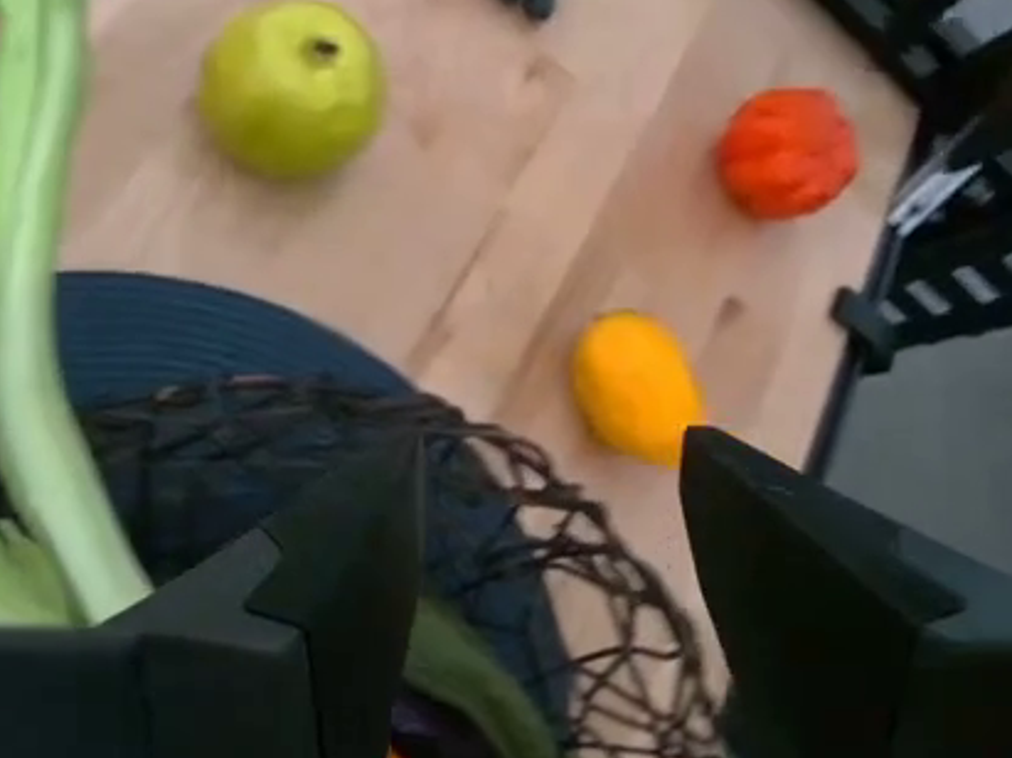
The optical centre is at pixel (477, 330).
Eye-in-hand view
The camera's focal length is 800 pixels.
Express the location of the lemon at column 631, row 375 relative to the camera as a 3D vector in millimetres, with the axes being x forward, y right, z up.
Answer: (363, 70, -20)
